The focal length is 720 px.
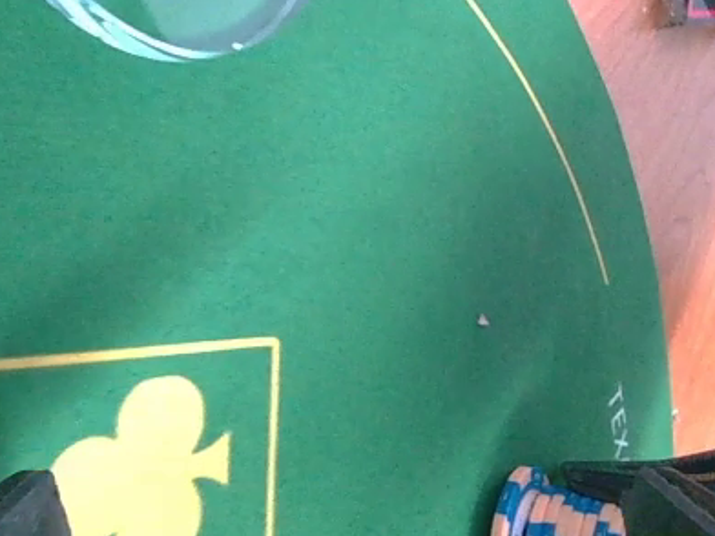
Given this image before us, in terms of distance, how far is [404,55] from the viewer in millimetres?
160

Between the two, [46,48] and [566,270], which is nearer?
[46,48]

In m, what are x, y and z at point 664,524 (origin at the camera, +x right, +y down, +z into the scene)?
(0.035, 0.030, 0.084)

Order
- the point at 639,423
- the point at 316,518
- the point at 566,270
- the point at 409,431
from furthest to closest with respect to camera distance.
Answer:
the point at 639,423
the point at 566,270
the point at 409,431
the point at 316,518

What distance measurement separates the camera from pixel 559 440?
0.22m

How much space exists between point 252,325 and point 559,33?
5.35 inches

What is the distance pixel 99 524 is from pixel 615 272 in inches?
7.43

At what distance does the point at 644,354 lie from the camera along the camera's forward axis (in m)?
0.27

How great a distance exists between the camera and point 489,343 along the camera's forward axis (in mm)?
190

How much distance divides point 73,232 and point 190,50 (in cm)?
3.5

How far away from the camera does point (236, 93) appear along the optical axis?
127 mm

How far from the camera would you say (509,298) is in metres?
0.20

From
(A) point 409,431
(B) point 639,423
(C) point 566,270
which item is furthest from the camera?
(B) point 639,423

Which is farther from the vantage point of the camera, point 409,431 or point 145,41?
point 409,431

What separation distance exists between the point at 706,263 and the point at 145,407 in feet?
0.90

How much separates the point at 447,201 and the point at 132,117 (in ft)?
0.28

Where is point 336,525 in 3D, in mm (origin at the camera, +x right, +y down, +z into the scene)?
(-5, 54, 151)

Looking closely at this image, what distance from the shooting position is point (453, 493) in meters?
0.18

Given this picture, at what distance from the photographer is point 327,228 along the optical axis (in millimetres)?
145

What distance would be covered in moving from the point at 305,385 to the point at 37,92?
7.4cm

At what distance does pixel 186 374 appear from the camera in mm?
122

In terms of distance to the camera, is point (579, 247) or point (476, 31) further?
point (579, 247)

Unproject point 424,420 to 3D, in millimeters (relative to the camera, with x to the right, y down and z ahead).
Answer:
(16, 36, 171)
